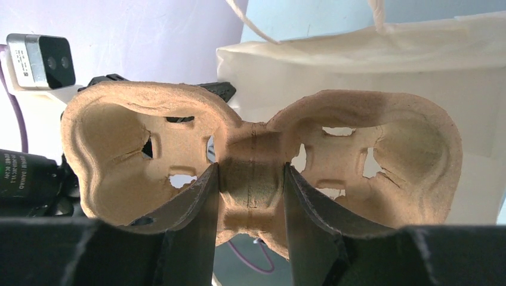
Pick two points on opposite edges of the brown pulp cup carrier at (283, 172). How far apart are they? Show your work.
True span ≈ 20.1 cm
Edge pixels: (70, 164), (458, 179)
Apparent span = √((458 − 70)² + (179 − 164)²) = 388 px
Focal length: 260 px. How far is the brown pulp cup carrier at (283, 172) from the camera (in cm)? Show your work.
Distance from the camera = focal length × true span ÷ apparent span = 260 × 20.1 ÷ 388 = 13.5 cm
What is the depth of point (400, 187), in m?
0.145
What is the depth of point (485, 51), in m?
0.323
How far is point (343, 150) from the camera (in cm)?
15.7
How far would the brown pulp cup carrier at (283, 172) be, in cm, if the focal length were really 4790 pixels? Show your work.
Distance from the camera = focal length × true span ÷ apparent span = 4790 × 20.1 ÷ 388 = 248.1 cm
